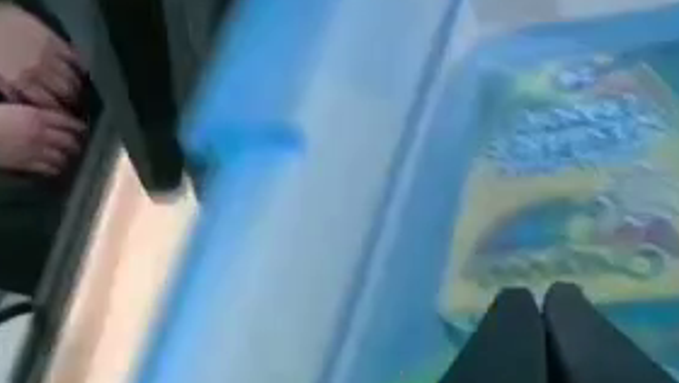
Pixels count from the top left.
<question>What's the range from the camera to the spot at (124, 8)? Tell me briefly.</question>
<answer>It's about 20.3 cm away.</answer>
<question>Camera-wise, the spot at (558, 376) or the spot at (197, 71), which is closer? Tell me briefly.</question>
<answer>The spot at (558, 376), it seems.</answer>
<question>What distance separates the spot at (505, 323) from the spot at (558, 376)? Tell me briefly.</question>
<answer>Best guess: 1.2 cm.</answer>
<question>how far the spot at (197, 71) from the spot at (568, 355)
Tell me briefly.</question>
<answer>I get 15.1 cm.</answer>
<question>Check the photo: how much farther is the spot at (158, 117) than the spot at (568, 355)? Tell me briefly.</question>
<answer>Estimated 13.3 cm.</answer>
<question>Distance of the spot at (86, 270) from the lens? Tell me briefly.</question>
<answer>Estimated at 37.8 cm.</answer>
